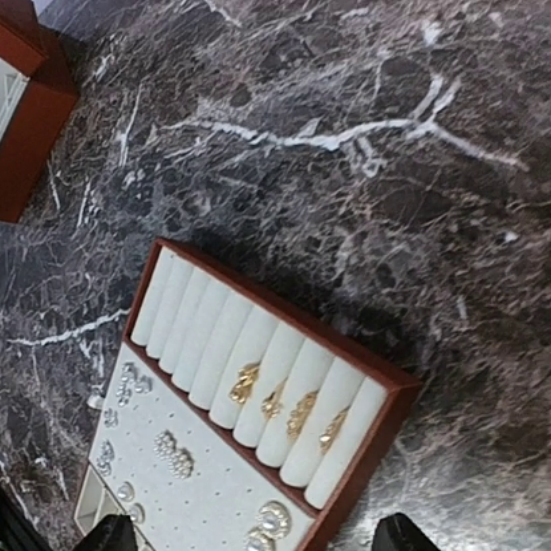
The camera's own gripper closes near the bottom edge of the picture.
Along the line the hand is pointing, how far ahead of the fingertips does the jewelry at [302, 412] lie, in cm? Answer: Roughly 7.2 cm ahead of the tips.
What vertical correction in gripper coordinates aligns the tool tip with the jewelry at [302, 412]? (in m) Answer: It's 0.020 m down in the gripper's frame.
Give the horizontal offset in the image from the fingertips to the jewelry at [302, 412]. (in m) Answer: 0.018 m right, approximately.
